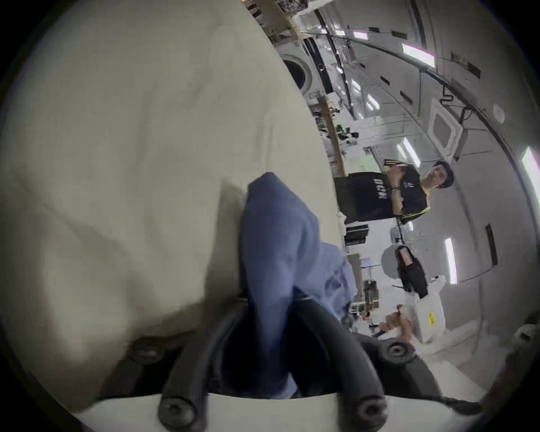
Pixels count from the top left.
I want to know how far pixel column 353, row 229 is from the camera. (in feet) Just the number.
19.1
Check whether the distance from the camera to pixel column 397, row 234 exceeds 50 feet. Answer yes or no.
No.
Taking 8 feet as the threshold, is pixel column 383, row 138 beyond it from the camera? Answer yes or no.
Yes.
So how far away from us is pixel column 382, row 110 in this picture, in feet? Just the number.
16.3
